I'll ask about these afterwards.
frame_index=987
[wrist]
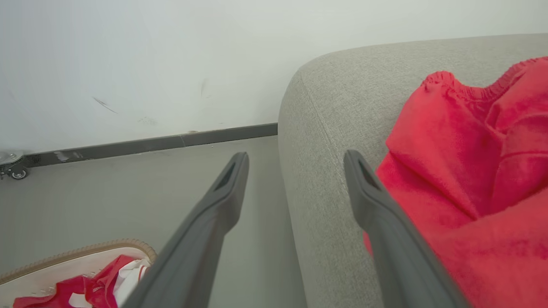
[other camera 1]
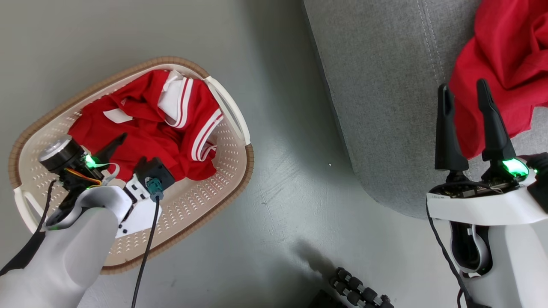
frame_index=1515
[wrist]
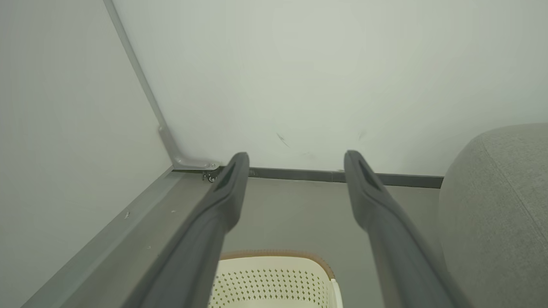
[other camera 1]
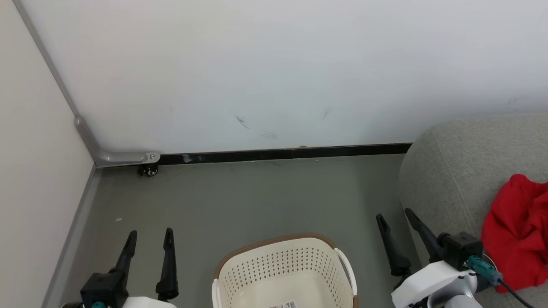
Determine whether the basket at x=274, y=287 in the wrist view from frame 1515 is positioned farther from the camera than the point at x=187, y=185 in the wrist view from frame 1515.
No.
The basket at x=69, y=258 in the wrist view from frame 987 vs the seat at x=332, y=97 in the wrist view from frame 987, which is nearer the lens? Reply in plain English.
Of the basket at x=69, y=258 in the wrist view from frame 987 and the seat at x=332, y=97 in the wrist view from frame 987, the one in front from the camera's view is the seat.
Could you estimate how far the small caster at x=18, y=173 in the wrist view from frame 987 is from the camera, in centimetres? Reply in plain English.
The camera sees the small caster at x=18, y=173 in the wrist view from frame 987 at a depth of 73.9 cm.
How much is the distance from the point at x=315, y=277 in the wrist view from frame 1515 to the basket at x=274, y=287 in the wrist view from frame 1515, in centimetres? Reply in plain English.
The vector from the point at x=315, y=277 in the wrist view from frame 1515 to the basket at x=274, y=287 in the wrist view from frame 1515 has a length of 12.7 cm.
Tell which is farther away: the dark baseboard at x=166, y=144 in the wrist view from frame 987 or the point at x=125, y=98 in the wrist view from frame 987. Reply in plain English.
Between the dark baseboard at x=166, y=144 in the wrist view from frame 987 and the point at x=125, y=98 in the wrist view from frame 987, the more distant from the lens is the dark baseboard at x=166, y=144 in the wrist view from frame 987.
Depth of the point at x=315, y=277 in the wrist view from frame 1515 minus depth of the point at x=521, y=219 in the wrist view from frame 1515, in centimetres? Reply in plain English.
Relative to the point at x=521, y=219 in the wrist view from frame 1515, the point at x=315, y=277 in the wrist view from frame 1515 is further back by 22.2 cm.
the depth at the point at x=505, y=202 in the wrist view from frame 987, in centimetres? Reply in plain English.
The range from the camera to the point at x=505, y=202 in the wrist view from frame 987 is 11.5 cm.
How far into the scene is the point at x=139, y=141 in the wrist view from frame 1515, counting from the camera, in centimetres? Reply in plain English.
From the lens, the point at x=139, y=141 in the wrist view from frame 1515 is about 93.4 cm away.
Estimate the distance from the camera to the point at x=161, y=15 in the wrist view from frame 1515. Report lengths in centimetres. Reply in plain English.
From where the picture was taken, the point at x=161, y=15 in the wrist view from frame 1515 is about 79.2 cm away.
